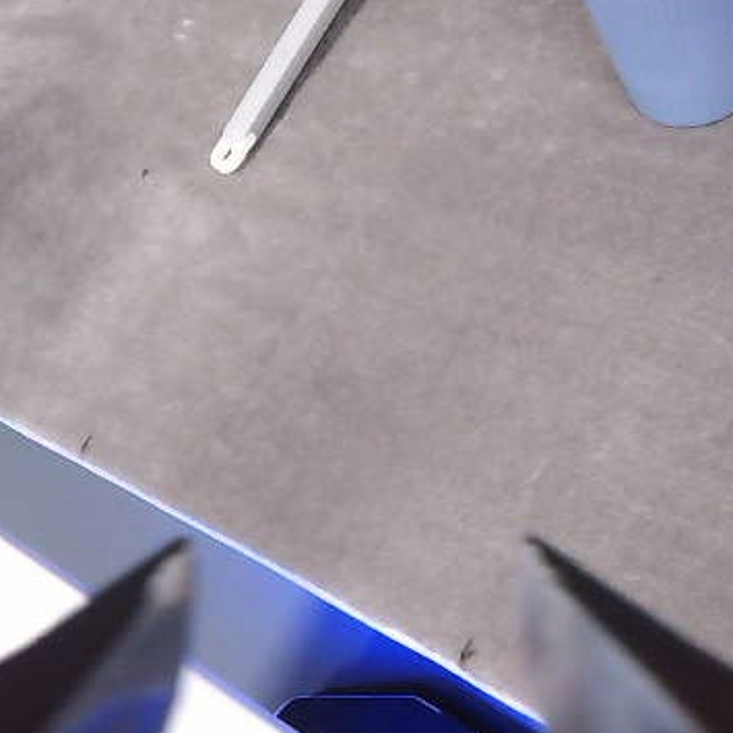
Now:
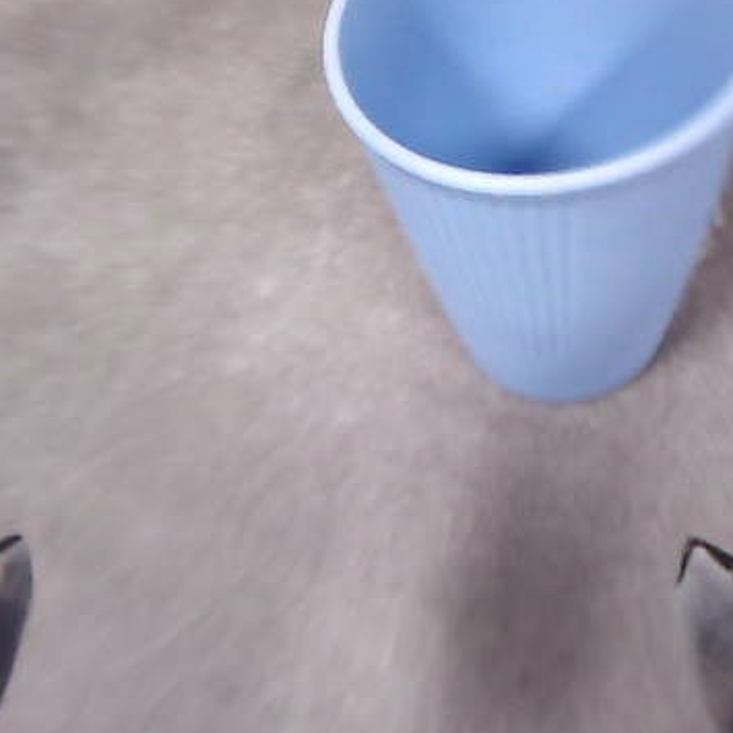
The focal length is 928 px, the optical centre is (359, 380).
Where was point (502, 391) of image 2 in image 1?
[654, 123]
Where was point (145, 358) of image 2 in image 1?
[420, 125]
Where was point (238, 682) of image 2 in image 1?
[485, 296]
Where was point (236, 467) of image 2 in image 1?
[480, 183]
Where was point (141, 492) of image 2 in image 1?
[422, 202]
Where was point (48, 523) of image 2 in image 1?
[367, 224]
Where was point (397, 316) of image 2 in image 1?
[585, 84]
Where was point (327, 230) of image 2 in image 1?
[539, 34]
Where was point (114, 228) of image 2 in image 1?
[395, 46]
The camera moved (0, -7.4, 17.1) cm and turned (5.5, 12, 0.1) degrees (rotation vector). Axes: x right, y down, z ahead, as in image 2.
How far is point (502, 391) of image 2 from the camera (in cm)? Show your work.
Same point in image 1: (654, 123)
Lens distortion: small
With the camera's turn undone = (654, 123) rotated by (-5.5, -12, -0.1) degrees = (446, 225)
Parallax in y = 225 - 391 = -166 px
Pixels from centre = 225 - 380 = -155 px
Depth = (focal length · move down - pixels from centre · move ahead) / parallax = (928 · (-7.4) - (-155) · 17.1) / (-166) = (-6867.2 - (-2650.5)) / (-166) = -4216.7 / (-166) = 25.4 cm
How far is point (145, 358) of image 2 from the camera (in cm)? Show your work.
Same point in image 1: (420, 125)
Lens distortion: small
With the camera's turn undone = (420, 125) rotated by (-5.5, -12, -0.1) degrees = (225, 217)
Parallax in y = 217 - 358 = -141 px
Pixels from centre = 217 - 380 = -163 px
Depth = (focal length · move down - pixels from centre · move ahead) / parallax = (928 · (-7.4) - (-163) · 17.1) / (-141) = (-6867.2 - (-2787.3)) / (-141) = -4079.9 / (-141) = 28.9 cm
